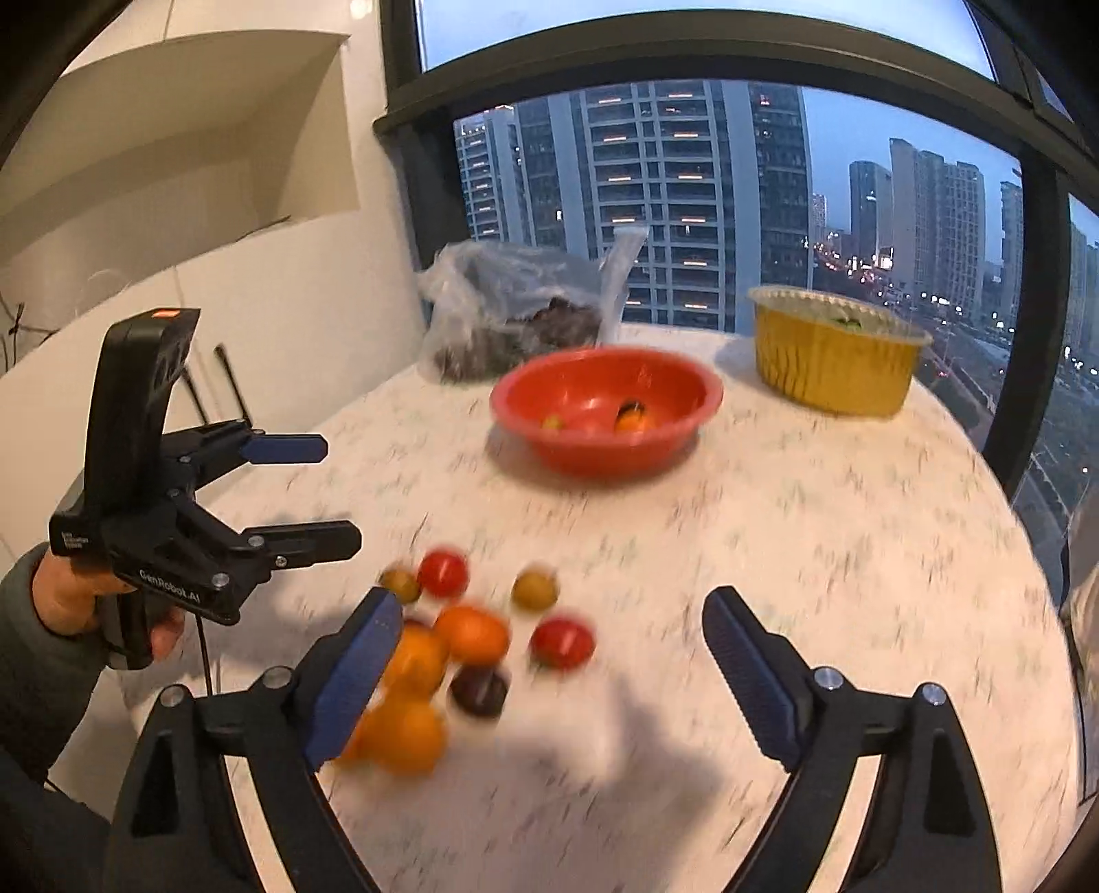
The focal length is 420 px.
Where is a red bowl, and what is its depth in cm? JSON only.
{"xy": [605, 439], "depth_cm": 27.5}
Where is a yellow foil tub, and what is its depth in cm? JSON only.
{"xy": [834, 350], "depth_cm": 33.4}
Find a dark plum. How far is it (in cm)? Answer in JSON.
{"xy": [480, 691], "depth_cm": 17.2}
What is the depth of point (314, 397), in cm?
59.5
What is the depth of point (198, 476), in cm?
17.4
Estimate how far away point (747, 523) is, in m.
0.269
